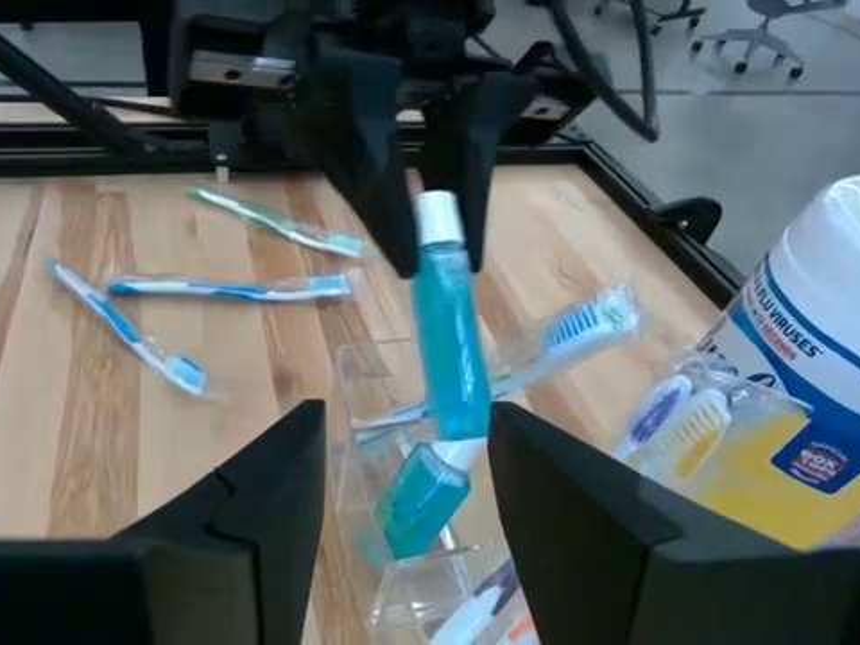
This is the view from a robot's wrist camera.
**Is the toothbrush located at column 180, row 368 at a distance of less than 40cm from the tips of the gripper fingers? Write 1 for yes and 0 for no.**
1

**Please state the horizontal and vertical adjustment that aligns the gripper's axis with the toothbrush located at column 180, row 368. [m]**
left by 0.125m; down by 0.105m

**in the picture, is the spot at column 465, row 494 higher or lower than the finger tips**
lower

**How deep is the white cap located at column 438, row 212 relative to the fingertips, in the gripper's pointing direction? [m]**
0.116m

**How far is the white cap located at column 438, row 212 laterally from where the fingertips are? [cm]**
right by 2.0cm

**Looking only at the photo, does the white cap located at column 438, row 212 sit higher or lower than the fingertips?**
higher

